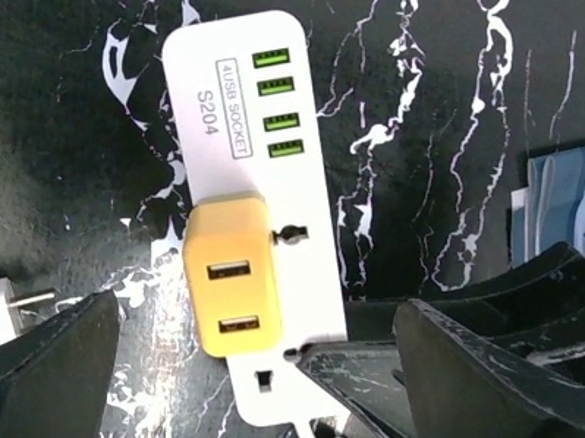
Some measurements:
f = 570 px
Question: Planning a pinch grasp on the yellow plug: how wide is it?
(a) 0.039 m
(b) 0.025 m
Answer: (b)

Question: longest dimension the yellow plug
(a) 0.049 m
(b) 0.088 m
(c) 0.156 m
Answer: (a)

Question: how far away is the yellow plug at pixel (227, 242) from the white socket strip at pixel (222, 110)
(a) 0.028 m
(b) 0.058 m
Answer: (b)

Question: At what distance from the camera does the yellow plug appear?
(a) 0.164 m
(b) 0.094 m
(c) 0.285 m
(d) 0.496 m
Answer: (a)

